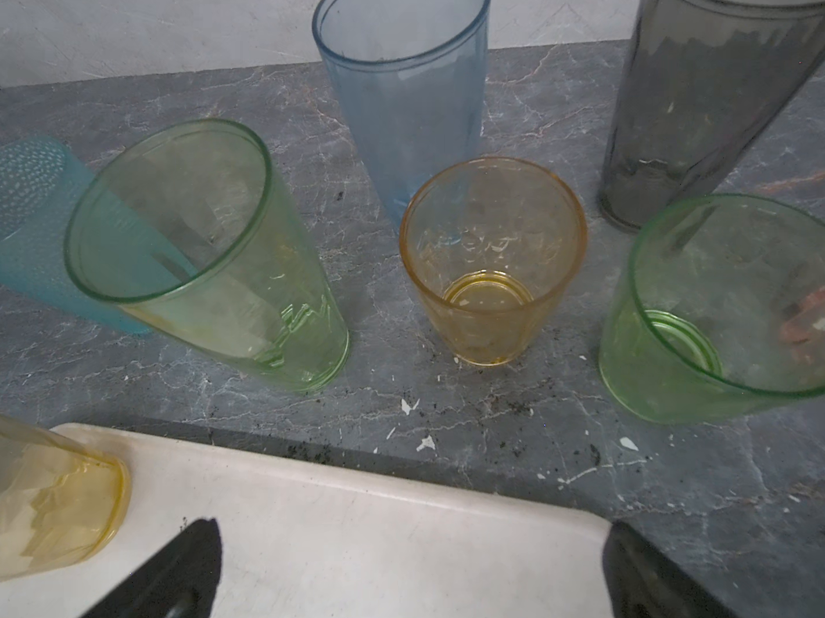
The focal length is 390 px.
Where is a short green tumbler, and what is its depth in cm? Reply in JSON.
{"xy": [197, 183], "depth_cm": 17.7}
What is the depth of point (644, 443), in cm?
21.2
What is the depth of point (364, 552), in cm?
20.9
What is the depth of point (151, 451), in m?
0.251
